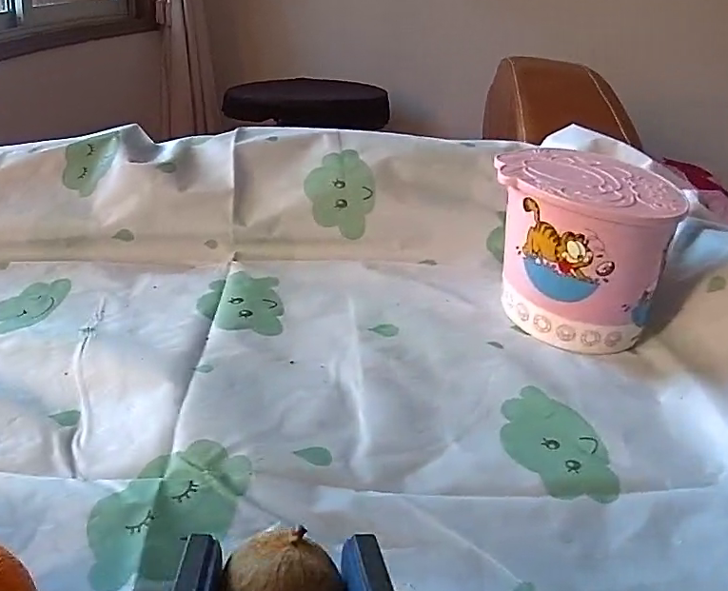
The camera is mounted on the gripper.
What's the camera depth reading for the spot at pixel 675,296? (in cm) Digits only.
30.1
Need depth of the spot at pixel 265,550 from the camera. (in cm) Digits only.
10.3
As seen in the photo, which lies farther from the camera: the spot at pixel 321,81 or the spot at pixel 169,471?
spot at pixel 321,81
